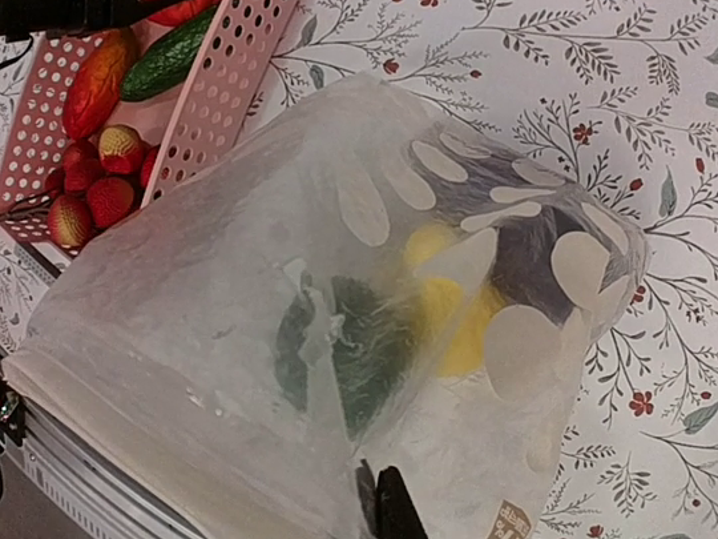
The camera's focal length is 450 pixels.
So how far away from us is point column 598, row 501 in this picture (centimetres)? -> 26.1 centimetres
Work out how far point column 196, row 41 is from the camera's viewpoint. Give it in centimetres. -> 29.8 centimetres
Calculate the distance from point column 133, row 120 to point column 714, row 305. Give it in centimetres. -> 47.8 centimetres
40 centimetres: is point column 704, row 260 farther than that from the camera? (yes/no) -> No
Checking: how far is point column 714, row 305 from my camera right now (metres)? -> 0.233 metres
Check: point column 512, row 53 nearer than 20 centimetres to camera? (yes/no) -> No
